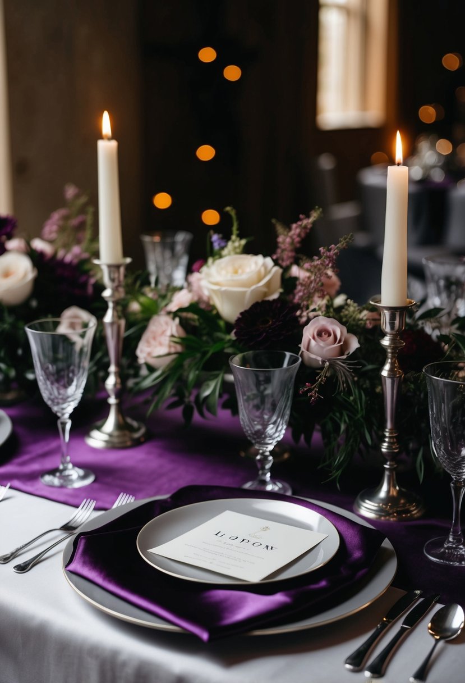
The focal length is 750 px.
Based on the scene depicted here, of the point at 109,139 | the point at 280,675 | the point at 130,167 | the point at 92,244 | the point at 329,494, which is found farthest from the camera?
the point at 130,167

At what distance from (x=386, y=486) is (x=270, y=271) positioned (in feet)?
1.20

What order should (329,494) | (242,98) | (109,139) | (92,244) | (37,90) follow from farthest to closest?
(242,98) > (37,90) > (92,244) > (109,139) > (329,494)

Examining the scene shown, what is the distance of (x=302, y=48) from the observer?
18.3 feet

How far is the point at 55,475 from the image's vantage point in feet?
3.62

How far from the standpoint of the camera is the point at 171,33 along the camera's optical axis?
13.5 ft

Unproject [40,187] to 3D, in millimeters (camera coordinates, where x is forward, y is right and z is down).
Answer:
(3328, -849, -679)

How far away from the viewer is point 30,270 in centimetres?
140

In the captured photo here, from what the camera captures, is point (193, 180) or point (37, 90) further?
point (193, 180)

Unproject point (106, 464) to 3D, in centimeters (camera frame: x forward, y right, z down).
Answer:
(117, -20, 19)

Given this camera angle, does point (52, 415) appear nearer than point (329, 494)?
No

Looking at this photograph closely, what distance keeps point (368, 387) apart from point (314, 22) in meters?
5.33

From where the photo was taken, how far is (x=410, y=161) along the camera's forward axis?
5.77 m

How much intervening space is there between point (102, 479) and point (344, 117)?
6516mm

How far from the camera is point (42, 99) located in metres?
3.28

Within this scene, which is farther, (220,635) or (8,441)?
(8,441)

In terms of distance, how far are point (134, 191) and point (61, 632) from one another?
3535 mm

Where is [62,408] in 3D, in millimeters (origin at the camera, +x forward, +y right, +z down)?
(1118, -253, 99)

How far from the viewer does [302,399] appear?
1.09m

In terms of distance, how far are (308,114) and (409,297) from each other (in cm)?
460

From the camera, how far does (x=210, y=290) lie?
1169mm

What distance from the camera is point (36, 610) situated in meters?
0.76

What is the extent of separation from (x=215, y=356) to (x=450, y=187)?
3197 millimetres
